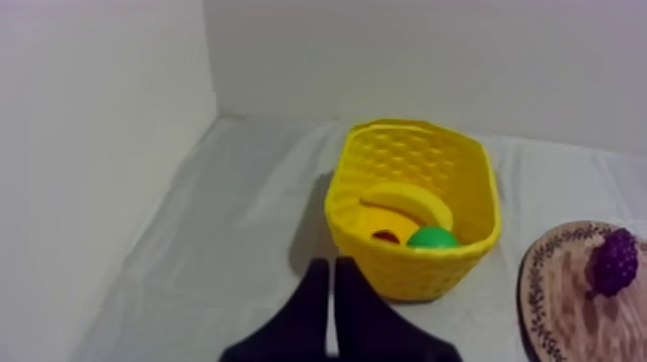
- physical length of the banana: 12.1 centimeters
